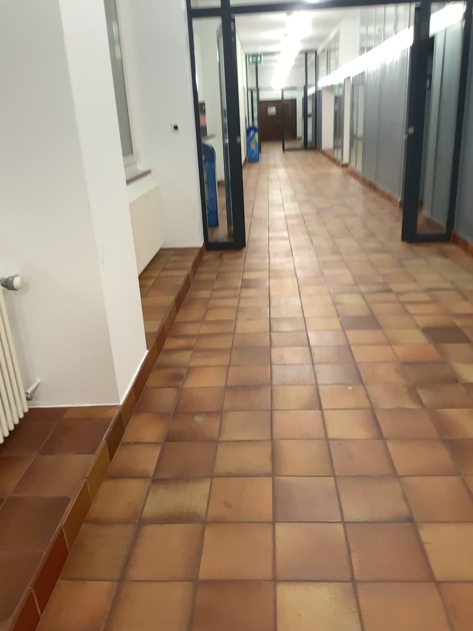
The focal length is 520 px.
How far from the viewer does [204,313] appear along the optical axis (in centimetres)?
382

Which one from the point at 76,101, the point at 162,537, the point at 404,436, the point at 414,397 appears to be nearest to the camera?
the point at 162,537

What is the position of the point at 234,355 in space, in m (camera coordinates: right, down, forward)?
(-0.01, 0.28, 3.16)

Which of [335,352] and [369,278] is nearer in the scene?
[335,352]

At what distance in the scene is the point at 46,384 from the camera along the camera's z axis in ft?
8.17

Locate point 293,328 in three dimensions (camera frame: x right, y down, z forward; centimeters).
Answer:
(39, 13, 349)

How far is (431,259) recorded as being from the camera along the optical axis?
15.8ft

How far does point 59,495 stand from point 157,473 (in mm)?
418

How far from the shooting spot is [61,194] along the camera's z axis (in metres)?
2.16

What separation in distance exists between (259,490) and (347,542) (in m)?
0.40

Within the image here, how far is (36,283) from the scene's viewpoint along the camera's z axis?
90.4 inches

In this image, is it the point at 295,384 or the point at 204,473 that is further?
the point at 295,384

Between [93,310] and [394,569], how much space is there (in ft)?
5.10

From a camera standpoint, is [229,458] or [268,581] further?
[229,458]

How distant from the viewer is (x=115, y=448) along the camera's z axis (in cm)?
233

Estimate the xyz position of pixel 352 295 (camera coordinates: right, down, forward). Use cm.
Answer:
(89, -10, 398)

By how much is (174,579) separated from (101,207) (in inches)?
58.6

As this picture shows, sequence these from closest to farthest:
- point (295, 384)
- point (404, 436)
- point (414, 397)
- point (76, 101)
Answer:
point (76, 101)
point (404, 436)
point (414, 397)
point (295, 384)

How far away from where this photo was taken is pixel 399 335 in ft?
10.7

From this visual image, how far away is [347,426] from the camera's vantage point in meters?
2.38

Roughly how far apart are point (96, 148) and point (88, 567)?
1.63 meters

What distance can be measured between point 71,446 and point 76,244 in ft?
2.78

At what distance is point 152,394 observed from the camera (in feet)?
9.08
